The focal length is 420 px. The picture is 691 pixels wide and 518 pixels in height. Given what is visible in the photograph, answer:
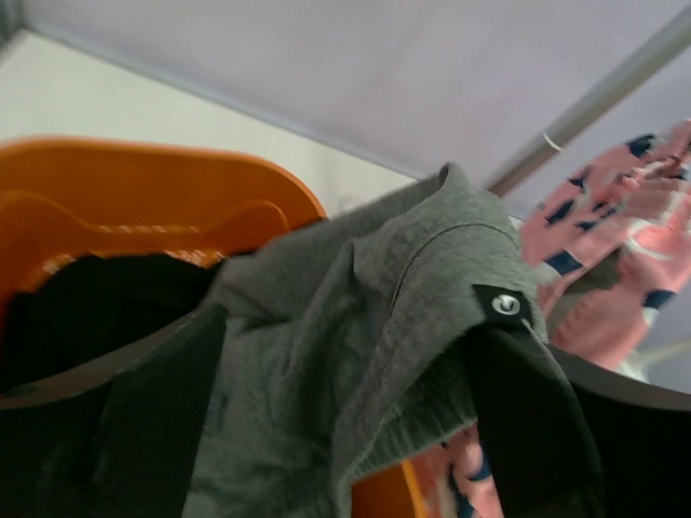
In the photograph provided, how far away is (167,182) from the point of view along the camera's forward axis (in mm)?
384

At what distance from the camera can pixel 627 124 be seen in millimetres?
702

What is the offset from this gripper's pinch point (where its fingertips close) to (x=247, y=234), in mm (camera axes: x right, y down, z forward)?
(-104, -49, 300)

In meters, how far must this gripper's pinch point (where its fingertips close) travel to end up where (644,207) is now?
0.22

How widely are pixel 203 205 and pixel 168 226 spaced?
0.04 metres

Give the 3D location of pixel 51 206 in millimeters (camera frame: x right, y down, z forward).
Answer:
(-251, -48, 353)

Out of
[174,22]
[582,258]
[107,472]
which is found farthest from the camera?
[174,22]

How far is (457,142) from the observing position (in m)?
0.74

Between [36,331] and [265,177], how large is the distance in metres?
0.23

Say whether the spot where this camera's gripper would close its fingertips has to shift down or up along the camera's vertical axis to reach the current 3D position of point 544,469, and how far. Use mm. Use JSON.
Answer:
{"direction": "down", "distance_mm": 24}

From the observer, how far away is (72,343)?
1.092 feet

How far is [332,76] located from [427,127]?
0.18 meters

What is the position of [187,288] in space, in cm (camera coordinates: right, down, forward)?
(-15.4, 2.5, 40.5)

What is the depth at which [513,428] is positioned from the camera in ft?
0.34

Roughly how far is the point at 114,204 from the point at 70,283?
0.261 feet

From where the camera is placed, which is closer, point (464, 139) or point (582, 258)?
point (582, 258)

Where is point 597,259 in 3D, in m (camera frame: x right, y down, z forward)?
(0.151, -0.002, 0.251)

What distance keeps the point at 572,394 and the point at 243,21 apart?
25.09 inches

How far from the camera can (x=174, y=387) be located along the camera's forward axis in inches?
4.22

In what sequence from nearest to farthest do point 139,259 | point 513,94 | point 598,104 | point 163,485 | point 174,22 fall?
point 163,485 → point 598,104 → point 139,259 → point 174,22 → point 513,94

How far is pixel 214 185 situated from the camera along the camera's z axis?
40.2 cm

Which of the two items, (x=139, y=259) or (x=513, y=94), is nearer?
(x=139, y=259)

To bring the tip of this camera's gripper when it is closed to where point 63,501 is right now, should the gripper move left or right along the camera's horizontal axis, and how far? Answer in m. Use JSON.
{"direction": "left", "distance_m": 0.045}

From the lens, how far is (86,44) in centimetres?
60.0

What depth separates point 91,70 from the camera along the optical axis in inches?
22.91

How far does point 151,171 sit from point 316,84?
36.8 centimetres
